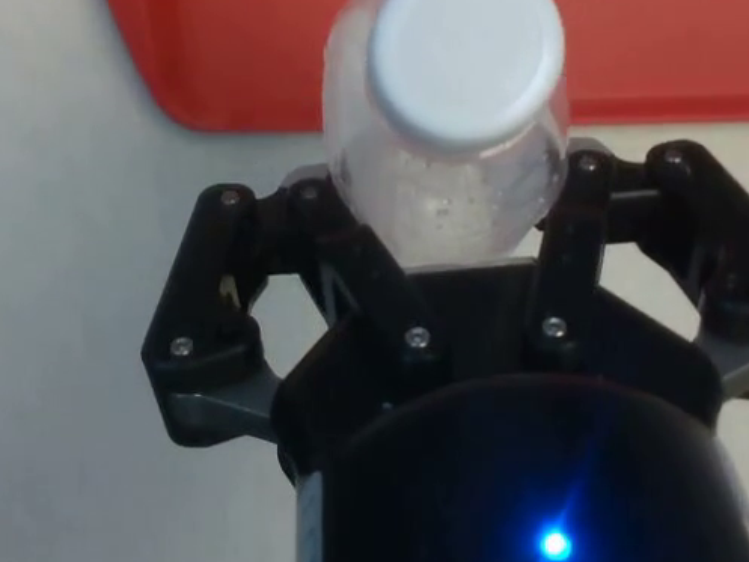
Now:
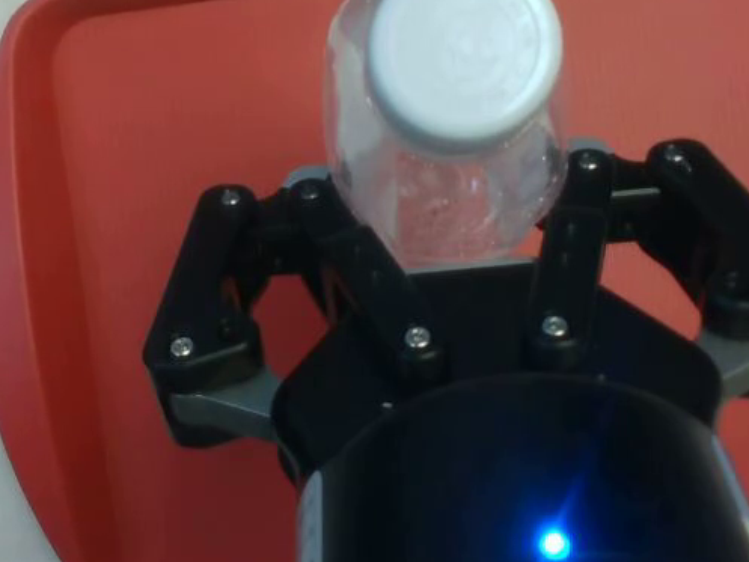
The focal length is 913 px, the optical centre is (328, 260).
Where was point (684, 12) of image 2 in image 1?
out of view
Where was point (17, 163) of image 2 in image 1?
out of view
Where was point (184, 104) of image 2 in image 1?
out of view
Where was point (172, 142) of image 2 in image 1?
out of view
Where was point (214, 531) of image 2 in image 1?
[274, 67]
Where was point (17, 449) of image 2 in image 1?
out of view
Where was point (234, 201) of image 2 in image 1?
moved
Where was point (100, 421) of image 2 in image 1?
out of view
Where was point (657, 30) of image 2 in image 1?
out of view
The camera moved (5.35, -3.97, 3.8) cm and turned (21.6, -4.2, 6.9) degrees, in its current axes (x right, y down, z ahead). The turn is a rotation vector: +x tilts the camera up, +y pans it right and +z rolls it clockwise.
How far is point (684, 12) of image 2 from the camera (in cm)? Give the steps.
In image 1: out of view, so can't triangulate
Depth by eye ~ 38.7 cm
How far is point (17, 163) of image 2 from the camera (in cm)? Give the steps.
In image 1: out of view, so can't triangulate
Depth by eye ~ 37.3 cm
